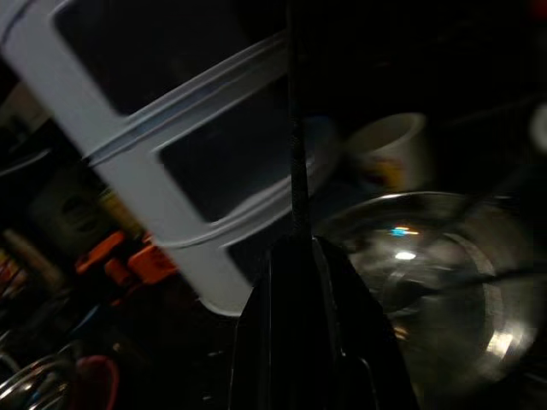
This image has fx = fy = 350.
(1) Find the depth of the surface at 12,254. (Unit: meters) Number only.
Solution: 0.58
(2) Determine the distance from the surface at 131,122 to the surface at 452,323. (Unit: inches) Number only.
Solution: 11
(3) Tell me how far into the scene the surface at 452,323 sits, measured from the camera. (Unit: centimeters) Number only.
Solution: 23
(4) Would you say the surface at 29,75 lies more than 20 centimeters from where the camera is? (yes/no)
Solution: Yes
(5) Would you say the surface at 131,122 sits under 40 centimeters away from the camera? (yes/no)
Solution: Yes
